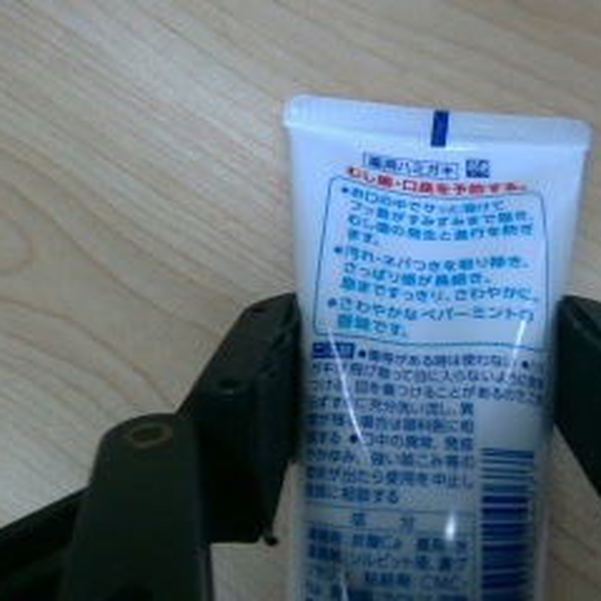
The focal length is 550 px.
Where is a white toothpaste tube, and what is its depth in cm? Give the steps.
Pixel: (431, 311)
Edges: (301, 348), (554, 348)
Span in pixels = 554 - 301 = 253 px
Real span ≈ 3.9 cm
Depth = focal length * real span / span in pixels = 550 * 3.9 / 253 = 8.5 cm
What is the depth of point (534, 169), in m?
0.091
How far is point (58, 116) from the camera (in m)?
0.118
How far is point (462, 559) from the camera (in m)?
0.074
